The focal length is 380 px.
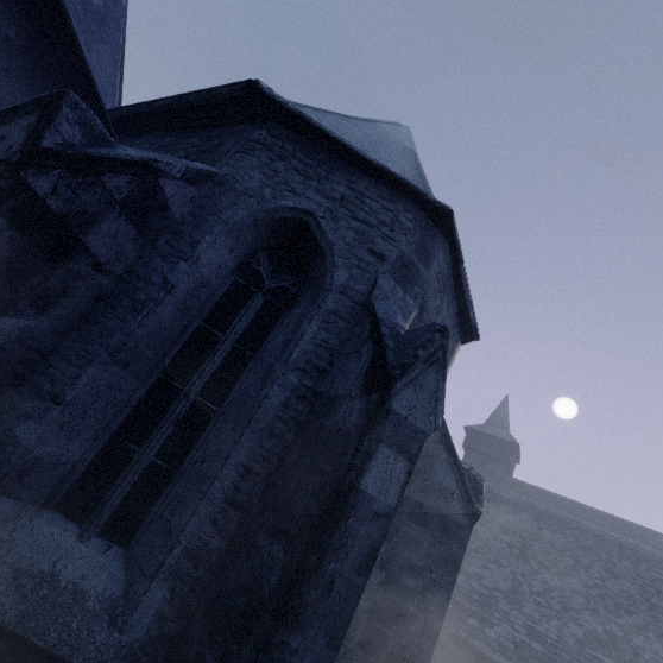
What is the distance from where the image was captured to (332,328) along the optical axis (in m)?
3.89

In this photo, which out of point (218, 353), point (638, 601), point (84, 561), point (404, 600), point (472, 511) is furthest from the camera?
point (638, 601)

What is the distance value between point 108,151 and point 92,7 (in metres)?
5.56

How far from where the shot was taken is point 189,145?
516 cm

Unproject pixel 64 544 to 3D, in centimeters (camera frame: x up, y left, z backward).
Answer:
(-168, 211, -316)

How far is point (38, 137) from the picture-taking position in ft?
8.18

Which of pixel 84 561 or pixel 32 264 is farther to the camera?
pixel 84 561

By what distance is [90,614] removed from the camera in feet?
9.29

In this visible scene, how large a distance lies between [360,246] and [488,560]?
1561cm

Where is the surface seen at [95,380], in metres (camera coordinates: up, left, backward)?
(-0.41, 2.02, -3.34)

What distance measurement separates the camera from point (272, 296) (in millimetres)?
4405

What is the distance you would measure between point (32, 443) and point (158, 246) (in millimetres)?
1965

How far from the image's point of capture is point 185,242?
386 centimetres

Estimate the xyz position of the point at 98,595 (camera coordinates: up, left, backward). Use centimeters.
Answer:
(-195, 172, -296)

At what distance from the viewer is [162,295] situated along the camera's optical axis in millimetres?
3639

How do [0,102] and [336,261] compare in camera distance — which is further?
[0,102]

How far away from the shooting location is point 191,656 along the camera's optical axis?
8.69ft

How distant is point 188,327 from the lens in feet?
13.0

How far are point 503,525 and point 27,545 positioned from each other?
18.6 m

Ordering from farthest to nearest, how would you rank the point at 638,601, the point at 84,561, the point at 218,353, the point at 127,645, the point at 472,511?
the point at 638,601 > the point at 472,511 > the point at 218,353 > the point at 84,561 > the point at 127,645

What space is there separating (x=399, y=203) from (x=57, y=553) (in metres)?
4.69

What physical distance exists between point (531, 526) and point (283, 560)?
18741mm

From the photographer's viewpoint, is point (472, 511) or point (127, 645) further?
point (472, 511)
